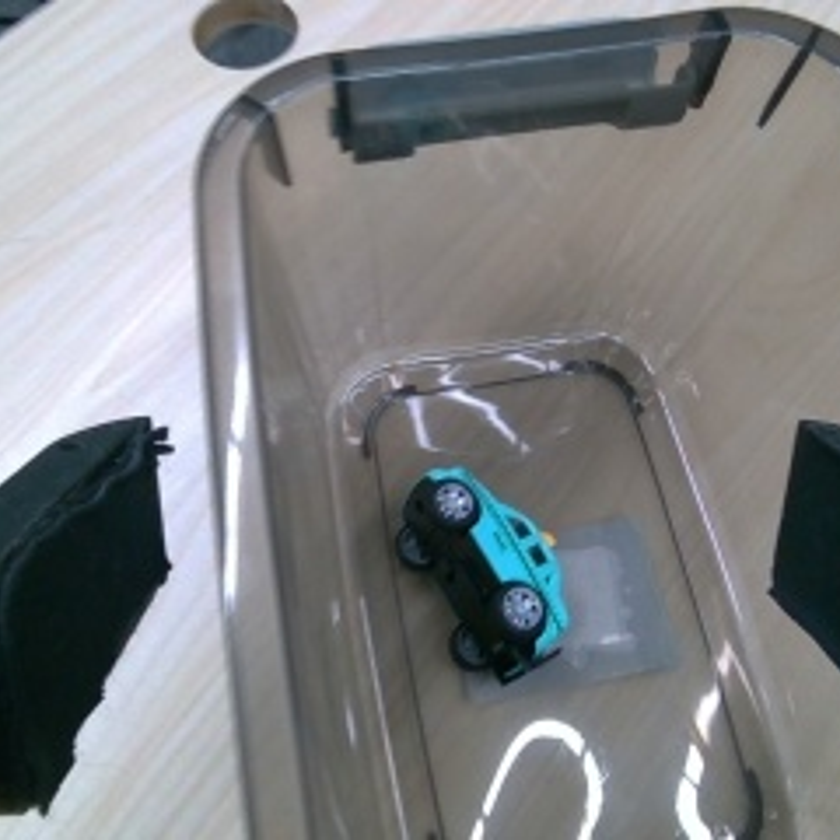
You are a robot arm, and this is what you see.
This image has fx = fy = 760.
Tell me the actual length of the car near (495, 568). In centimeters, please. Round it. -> About 7 centimeters.
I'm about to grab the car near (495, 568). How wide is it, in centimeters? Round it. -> About 4 centimeters.
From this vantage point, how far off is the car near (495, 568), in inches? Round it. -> About 9 inches.
